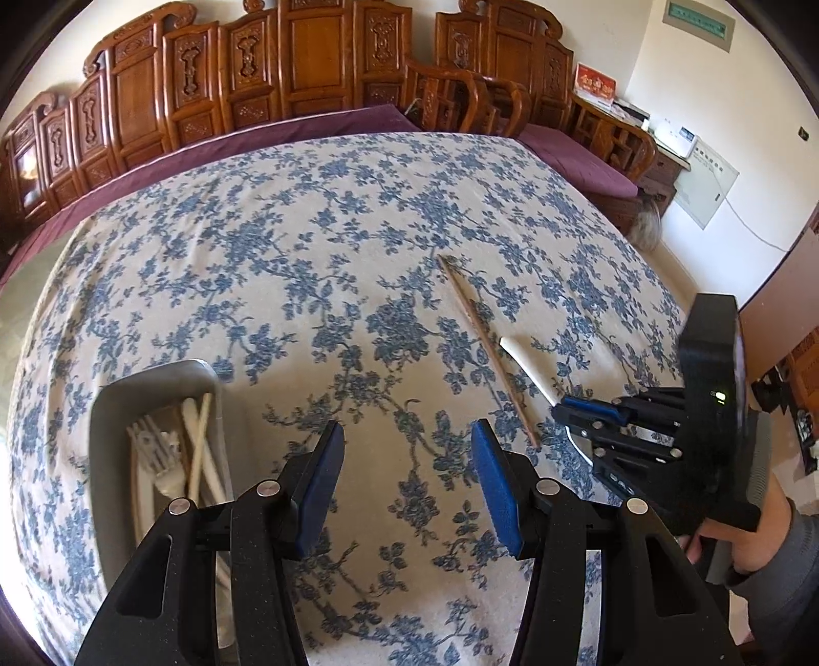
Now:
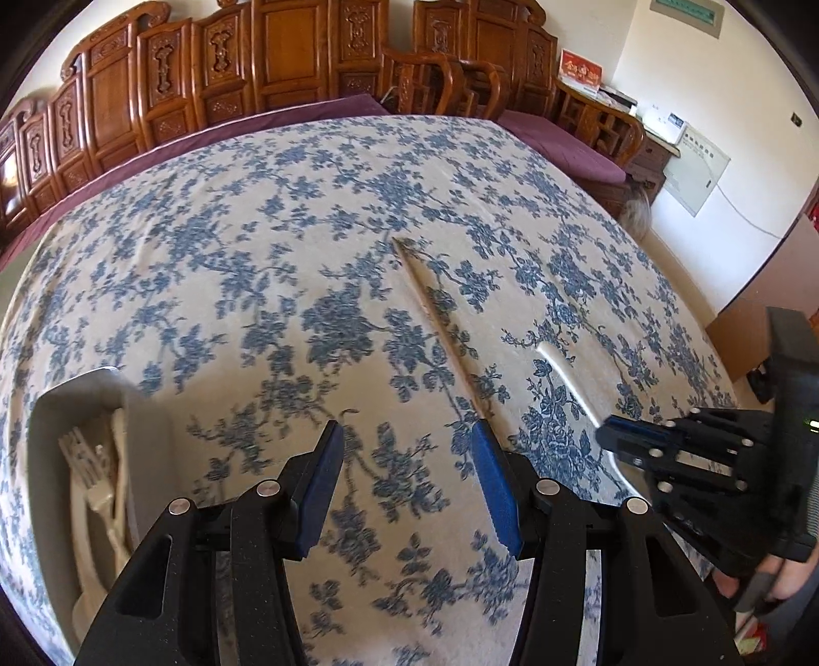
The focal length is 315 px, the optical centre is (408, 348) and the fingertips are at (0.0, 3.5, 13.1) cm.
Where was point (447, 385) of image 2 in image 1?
[490, 381]
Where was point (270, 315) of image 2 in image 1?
[336, 319]
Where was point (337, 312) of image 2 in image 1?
[396, 318]
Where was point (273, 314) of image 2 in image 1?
[339, 317]
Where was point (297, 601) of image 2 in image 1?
[367, 562]
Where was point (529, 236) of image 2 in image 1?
[552, 256]
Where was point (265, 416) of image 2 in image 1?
[339, 405]
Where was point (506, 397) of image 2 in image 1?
[535, 392]
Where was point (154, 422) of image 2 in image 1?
[230, 411]
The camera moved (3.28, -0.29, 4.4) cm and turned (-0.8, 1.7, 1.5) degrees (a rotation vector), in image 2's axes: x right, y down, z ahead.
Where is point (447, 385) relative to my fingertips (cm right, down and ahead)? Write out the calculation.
Match in image 1: (490, 381)
Lens distortion: small
With the camera's turn undone = (490, 381) rotated by (0.8, -1.7, -1.5) degrees = (481, 374)
Shift in x = 481 - 447 = 34 px
Pixels from centre = 481 - 408 = 73 px
Depth = (focal length × move right - pixels from centre × move ahead) / shift = (315 × 3.28 - 73 × 4.4) / 34 = (1033.2 - 321.2) / 34 = 712 / 34 = 20.9 cm
Right of the camera = (x - centre x) × depth / focal length = (447 - 408) × 20.9 / 315 = 2.6 cm
Down from the camera = (y - centre y) × depth / focal length = (385 - 348) × 20.9 / 315 = 2.5 cm
From the fingertips = (right, down, depth) - fingertips = (2.6, 2.5, 20.9) - (0.0, 3.5, 13.1) = (2.6, -1.0, 7.8) cm
Would closing now pinch that exact spot? no
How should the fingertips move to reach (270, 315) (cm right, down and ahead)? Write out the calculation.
Match in image 1: (336, 319)
Lens distortion: too large to triangulate
Estimated depth ≈ 21.5 cm
Right of the camera ≈ -10.2 cm
Down from the camera ≈ -2.4 cm
From the fingertips = (right, down, depth) - fingertips = (-10.2, -2.4, 21.5) - (0.0, 3.5, 13.1) = (-10.2, -5.9, 8.4) cm
Would closing now pinch that exact spot? no
